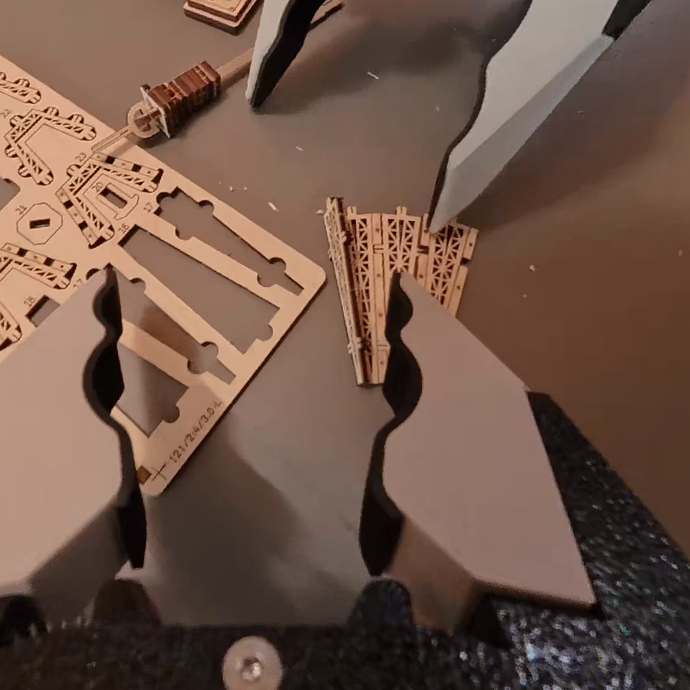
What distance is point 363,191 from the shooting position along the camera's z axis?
18.2cm

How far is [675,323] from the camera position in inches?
7.18

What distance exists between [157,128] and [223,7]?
2.32 inches

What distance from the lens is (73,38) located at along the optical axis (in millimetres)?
183

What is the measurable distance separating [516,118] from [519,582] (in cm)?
12.0

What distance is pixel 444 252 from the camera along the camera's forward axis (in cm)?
17.6

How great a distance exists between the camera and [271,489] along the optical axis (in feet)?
0.495

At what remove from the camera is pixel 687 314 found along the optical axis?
0.603ft

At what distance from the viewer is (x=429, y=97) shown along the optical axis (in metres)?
0.196

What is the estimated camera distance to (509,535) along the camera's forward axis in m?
0.073

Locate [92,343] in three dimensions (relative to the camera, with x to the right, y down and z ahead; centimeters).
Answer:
(-5.2, 0.0, 9.4)

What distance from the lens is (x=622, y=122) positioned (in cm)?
20.2

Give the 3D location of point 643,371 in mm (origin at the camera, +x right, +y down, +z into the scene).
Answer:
(89, 8, 177)

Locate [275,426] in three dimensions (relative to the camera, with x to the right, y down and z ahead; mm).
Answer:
(-24, 25, 156)
